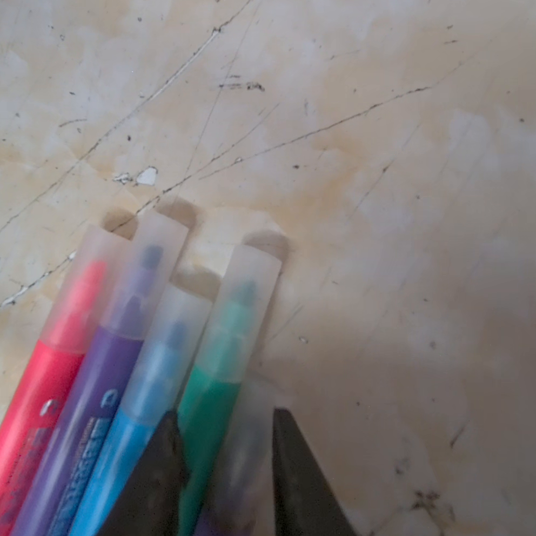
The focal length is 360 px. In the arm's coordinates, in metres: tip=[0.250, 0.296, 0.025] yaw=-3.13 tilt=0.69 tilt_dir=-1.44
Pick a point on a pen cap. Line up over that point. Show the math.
Pen cap: pixel (248, 447)
Spot straight below the gripper: (233, 425)
Gap right in the image ~ 0.004 m
Gap up in the image ~ -0.006 m
Image right, in the arm's axes = (cos(yaw), sin(yaw)) = (cos(-3.13), sin(-3.13)) = (-1.000, -0.012)
Image up, in the arm's axes = (-sin(yaw), cos(yaw)) = (0.012, -1.000)
Move = gap right * image right + gap up * image up = 0.004 * (-1.000, -0.012) + (-0.006) * (0.012, -1.000) = (-0.004, 0.006) m
Target = tip + move = (0.250, 0.296) + (-0.004, 0.006) = (0.246, 0.302) m
Length of the move = sqrt((-0.004)**2 + 0.006**2) = 0.007 m
Already lined up (within 0.02 m)? 0.007 < 0.02, so yes
